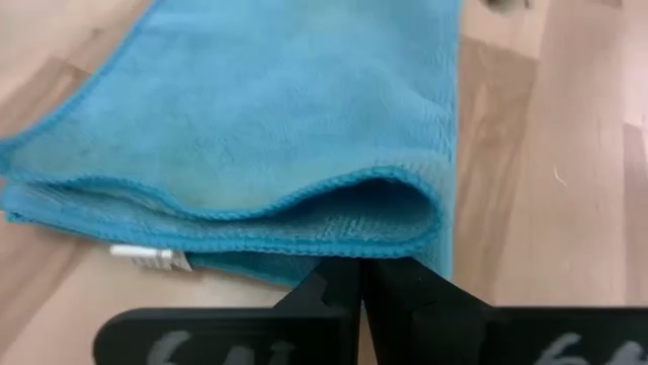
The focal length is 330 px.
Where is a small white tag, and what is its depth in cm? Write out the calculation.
Location: (163, 259)
Opposite edges: (111, 253), (187, 261)
Size in pixels = √((187 - 111)² + (261 - 253)²) = 76 px
True size ≈ 2.4 cm
Depth = focal length × true size / size in pixels = 330 × 2.4 / 76 = 10.4 cm
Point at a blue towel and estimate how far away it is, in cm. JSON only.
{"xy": [246, 148], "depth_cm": 13.0}
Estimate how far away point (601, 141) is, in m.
0.15
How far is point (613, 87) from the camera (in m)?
0.17
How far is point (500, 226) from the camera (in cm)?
12.6
